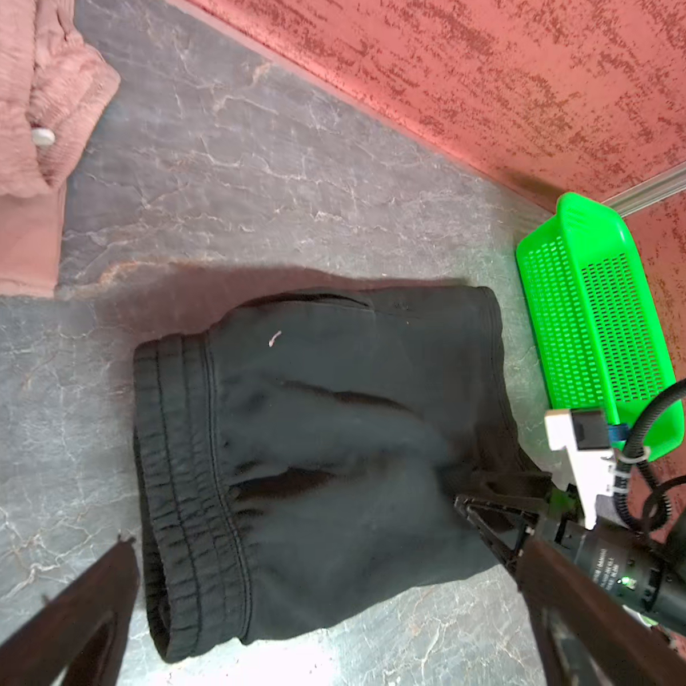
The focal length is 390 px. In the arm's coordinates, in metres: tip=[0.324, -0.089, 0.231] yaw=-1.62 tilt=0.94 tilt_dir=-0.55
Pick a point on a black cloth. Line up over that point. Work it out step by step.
Black cloth: pixel (319, 418)
Spot straight below the gripper: (160, 511)
Offset right in the image ≈ 0.117 m
Offset up in the image ≈ 0.062 m
Image right, in the arm's axes = (cos(yaw), sin(yaw)) = (cos(-1.62), sin(-1.62)) = (-0.049, -0.999)
Image up, in the arm's axes = (-sin(yaw), cos(yaw)) = (0.999, -0.049)
Move = offset right × image right + offset up × image up = 0.117 × (-0.049, -0.999) + 0.062 × (0.999, -0.049) = (0.056, -0.120) m
Goal = tip + move = (0.324, -0.089) + (0.056, -0.120) = (0.380, -0.209) m
Length of the move = √(0.056² + (-0.120)²) = 0.132 m
Lined up before the move (within 0.02 m)? 0.132 ≥ 0.02, so no
